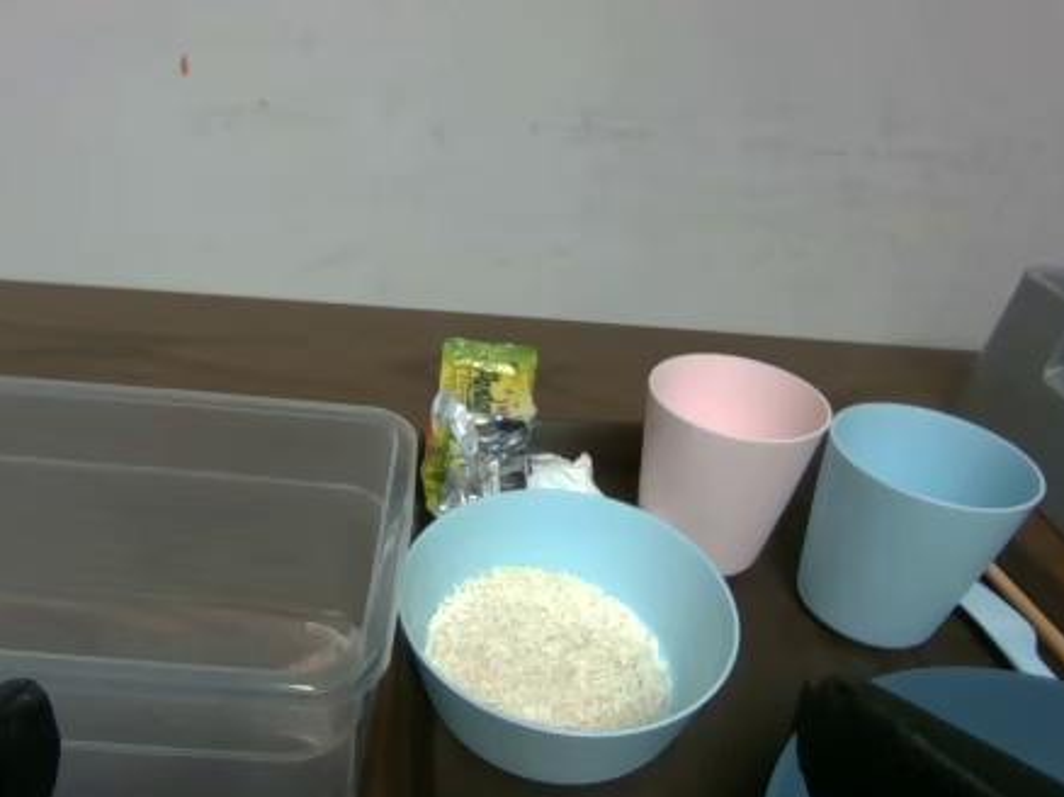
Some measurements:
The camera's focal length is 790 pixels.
**Question:** Which half of the picture would contain the pink cup at 725,482, right or left, after a flip that keeps the top and bottom edges where they are?
**Answer:** left

**Question:** To centre the pink cup at 725,482 in view, should the wrist camera pan right or left?
**Answer:** right

